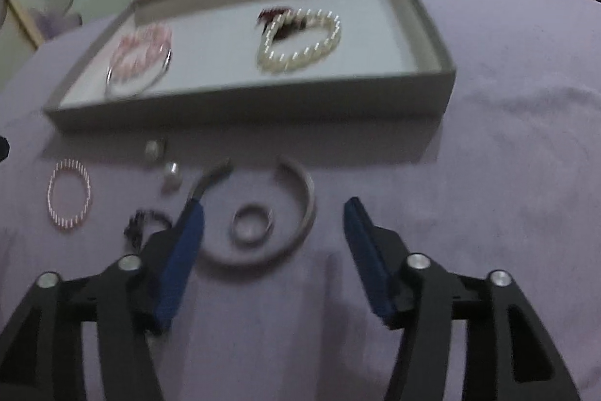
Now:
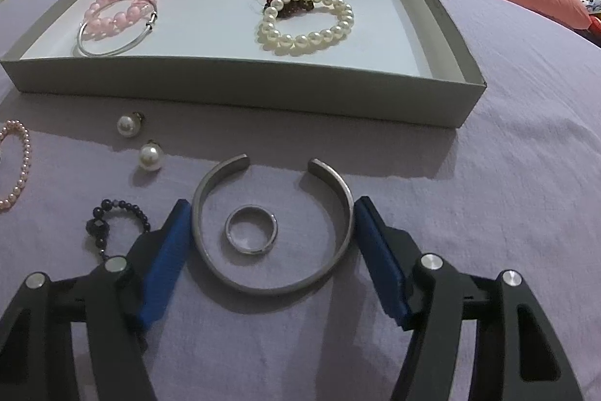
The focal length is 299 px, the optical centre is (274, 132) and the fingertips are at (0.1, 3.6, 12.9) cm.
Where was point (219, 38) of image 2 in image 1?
[224, 67]
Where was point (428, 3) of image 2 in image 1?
[410, 1]
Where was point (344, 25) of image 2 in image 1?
[332, 37]
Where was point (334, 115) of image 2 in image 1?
[323, 121]
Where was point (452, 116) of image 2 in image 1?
[432, 104]
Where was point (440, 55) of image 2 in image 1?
[423, 48]
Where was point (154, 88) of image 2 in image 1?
[171, 118]
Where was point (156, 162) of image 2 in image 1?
[177, 176]
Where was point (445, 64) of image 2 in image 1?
[426, 57]
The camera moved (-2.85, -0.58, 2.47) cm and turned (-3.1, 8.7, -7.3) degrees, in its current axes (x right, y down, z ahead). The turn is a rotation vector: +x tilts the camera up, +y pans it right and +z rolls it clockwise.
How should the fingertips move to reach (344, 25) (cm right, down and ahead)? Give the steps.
In image 1: (332, 37)
Lens distortion: small
Corrected for the turn = (332, 37) rotated by (3.1, -8.7, 7.3) degrees = (299, 26)
Parallax in x = 299 − 344 = -45 px
Pixels from centre = 299 − 274 = 25 px
Depth = (focal length × move right − pixels from centre × move ahead) / parallax = (299 × (-2.85) − 25 × 2.47) / (-45) = (-852.15 − 61.75) / (-45) = -913.9 / (-45) = 20.3 cm
Right of the camera ≈ 5.1 cm
Down from the camera ≈ -7.7 cm
From the fingertips = (right, down, depth) − fingertips = (5.1, -7.7, 20.3) − (0.1, 3.6, 12.9) = (5.0, -11.3, 7.4) cm
Would the fingertips close on that exact spot? no
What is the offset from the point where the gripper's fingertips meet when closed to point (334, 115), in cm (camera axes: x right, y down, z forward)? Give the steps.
In image 1: (323, 121)
Lens distortion: small
Corrected for the turn = (323, 121) rotated by (3.1, -8.7, 7.3) degrees = (279, 108)
Parallax in x = 279 − 334 = -55 px
Pixels from centre = 279 − 274 = 5 px
Depth = (focal length × move right − pixels from centre × move ahead) / parallax = (299 × (-2.85) − 5 × 2.47) / (-55) = (-852.15 − 12.35) / (-55) = -864.5 / (-55) = 15.7 cm
Right of the camera = (x − centre x) × depth / focal length = (334 − 274) × 15.7 / 299 = 3.2 cm
Down from the camera = (y − centre y) × depth / focal length = (115 − 132) × 15.7 / 299 = -0.9 cm
From the fingertips = (right, down, depth) − fingertips = (3.2, -0.9, 15.7) − (0.1, 3.6, 12.9) = (3.1, -4.5, 2.8) cm
Would the fingertips close on that exact spot? no
